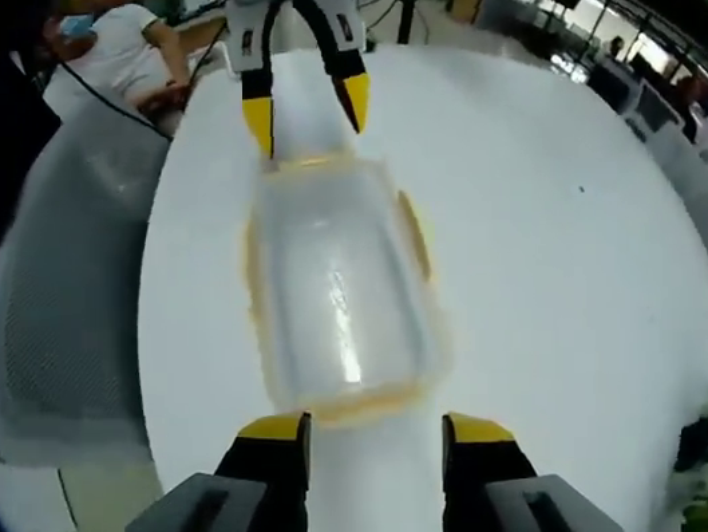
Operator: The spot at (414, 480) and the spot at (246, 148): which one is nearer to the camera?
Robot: The spot at (414, 480)
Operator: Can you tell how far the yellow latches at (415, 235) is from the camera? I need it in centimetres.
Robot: 26.4 centimeters
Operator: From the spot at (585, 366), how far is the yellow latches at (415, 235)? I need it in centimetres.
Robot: 22.4 centimeters
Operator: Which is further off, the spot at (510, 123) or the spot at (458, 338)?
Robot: The spot at (510, 123)
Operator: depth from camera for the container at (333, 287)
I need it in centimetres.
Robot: 24.0 centimeters
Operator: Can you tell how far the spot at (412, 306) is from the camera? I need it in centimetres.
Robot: 23.2 centimeters
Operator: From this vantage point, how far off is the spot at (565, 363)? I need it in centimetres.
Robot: 20.4 centimeters
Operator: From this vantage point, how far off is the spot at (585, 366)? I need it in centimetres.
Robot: 20.1 centimeters
